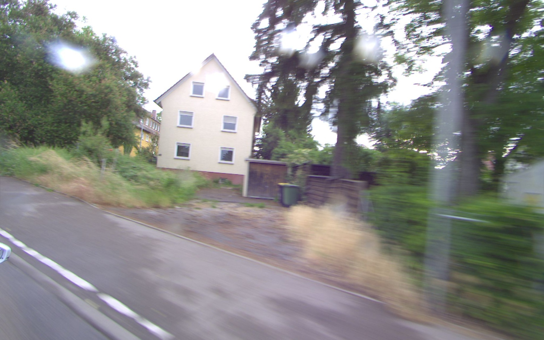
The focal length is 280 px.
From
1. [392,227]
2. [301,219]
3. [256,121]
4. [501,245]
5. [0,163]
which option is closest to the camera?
[501,245]

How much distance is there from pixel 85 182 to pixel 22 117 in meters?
9.89

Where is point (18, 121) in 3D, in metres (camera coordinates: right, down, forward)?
(-13.16, -2.79, 14.47)

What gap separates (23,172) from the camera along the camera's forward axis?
9.90 m

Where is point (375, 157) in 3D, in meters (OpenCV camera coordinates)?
(5.87, -1.13, 16.08)

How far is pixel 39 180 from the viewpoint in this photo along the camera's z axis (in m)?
9.46

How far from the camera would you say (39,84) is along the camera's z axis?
1568 cm

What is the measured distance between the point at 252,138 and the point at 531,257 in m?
26.1

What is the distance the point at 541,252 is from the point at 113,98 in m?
18.8

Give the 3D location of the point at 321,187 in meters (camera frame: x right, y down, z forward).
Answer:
(1.99, 0.40, 11.49)

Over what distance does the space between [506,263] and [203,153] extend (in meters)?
23.4

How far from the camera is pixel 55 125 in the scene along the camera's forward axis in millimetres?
15093

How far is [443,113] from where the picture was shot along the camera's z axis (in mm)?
3777

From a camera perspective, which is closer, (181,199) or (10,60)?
(181,199)

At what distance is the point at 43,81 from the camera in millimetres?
15711

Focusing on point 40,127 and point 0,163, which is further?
point 40,127

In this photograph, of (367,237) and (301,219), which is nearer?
(367,237)

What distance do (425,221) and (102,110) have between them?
2156cm

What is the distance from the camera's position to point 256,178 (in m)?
17.2

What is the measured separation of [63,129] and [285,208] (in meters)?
13.0

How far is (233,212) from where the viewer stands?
10.6 m

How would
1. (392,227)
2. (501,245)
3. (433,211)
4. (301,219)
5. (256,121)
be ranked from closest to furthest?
(501,245), (433,211), (392,227), (301,219), (256,121)

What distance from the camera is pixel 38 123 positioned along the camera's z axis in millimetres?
14746
